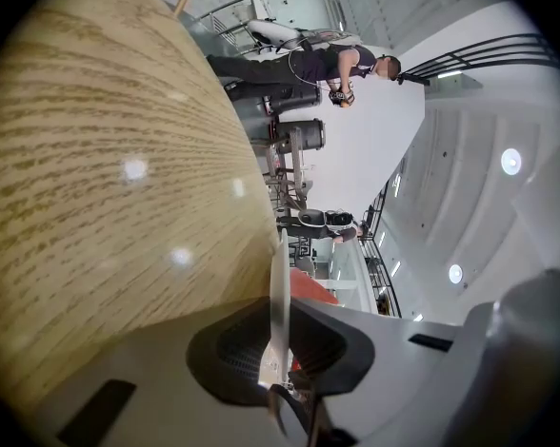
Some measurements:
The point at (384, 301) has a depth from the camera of 139in.
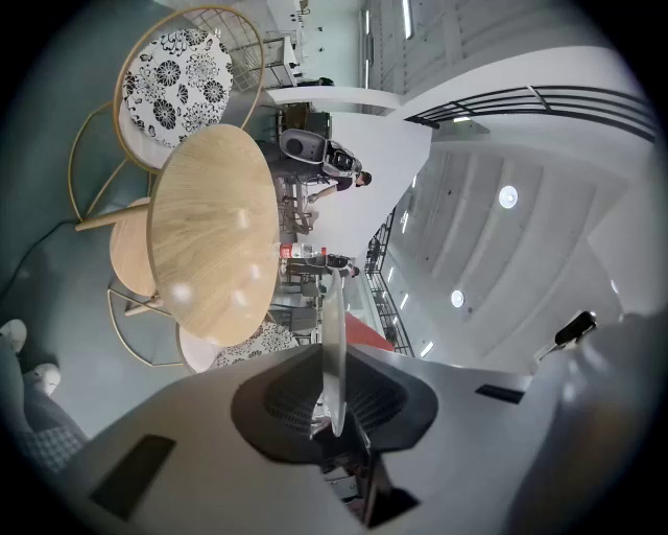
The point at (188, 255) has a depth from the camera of 7in.
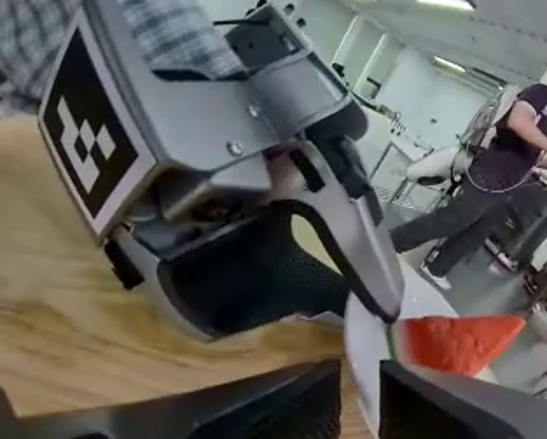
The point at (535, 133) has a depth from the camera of 28in.
